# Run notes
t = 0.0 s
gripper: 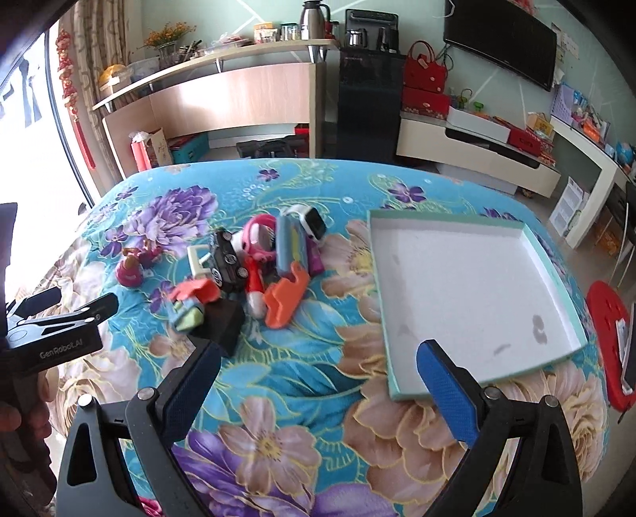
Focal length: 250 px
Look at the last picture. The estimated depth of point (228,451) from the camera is 15.5 centimeters.
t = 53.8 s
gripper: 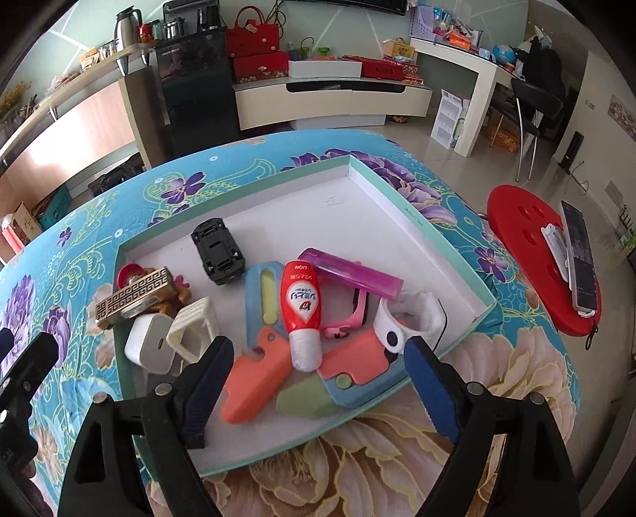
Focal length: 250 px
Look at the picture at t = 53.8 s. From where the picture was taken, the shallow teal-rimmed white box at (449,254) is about 19.8 centimeters away.
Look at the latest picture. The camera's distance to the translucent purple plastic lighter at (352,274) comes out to 17.4 centimeters.
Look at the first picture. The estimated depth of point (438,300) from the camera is 25.0 centimeters.
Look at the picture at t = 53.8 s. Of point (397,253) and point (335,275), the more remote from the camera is point (397,253).
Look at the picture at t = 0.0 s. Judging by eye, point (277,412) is 18.1 centimeters from the camera.
